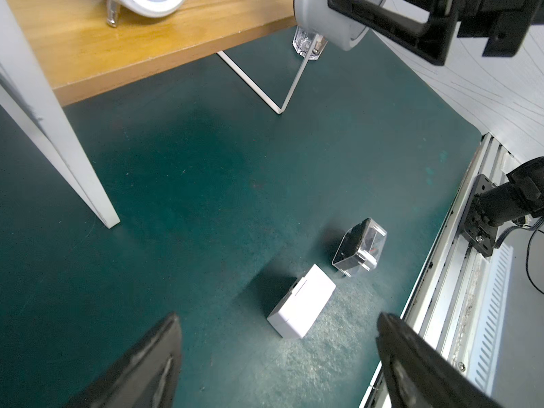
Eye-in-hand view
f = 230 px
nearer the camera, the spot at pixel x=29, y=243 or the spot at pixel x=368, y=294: the spot at pixel x=29, y=243
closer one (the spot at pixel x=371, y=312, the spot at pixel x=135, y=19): the spot at pixel x=135, y=19
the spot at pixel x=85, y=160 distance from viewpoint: 155 millimetres
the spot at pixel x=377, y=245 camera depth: 268 millimetres
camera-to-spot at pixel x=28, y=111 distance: 115 millimetres
